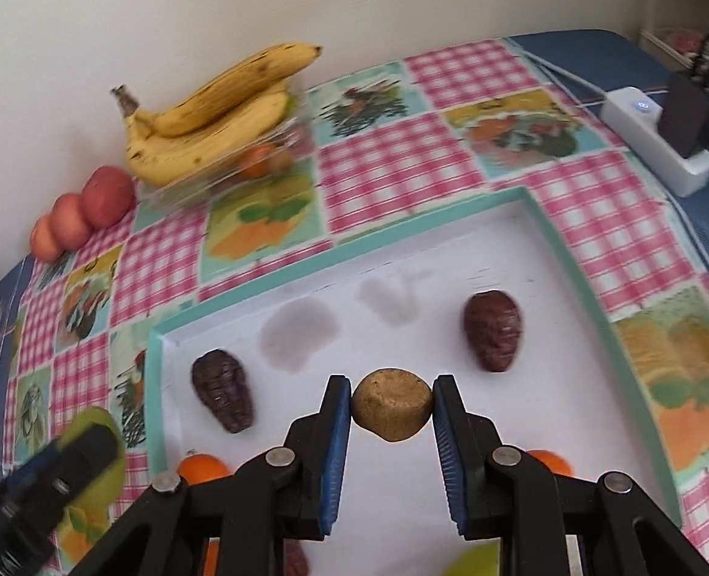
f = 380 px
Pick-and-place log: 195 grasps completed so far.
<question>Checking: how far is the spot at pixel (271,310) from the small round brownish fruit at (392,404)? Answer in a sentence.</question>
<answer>The distance is about 171 mm.</answer>
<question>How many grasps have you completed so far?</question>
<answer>I have completed 195 grasps so far.</answer>
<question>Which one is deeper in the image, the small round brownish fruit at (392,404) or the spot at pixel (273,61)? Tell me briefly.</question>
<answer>The spot at pixel (273,61), I'd say.</answer>
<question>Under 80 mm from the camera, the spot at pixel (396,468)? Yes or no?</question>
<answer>No.</answer>
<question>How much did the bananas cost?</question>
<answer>Can't tell from the photo</answer>
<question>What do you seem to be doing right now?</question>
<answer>Picking up or placing a small round fruit</answer>
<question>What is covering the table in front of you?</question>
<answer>A patchwork-print tablecloth with pink checks</answer>
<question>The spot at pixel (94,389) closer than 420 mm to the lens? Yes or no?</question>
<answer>Yes.</answer>
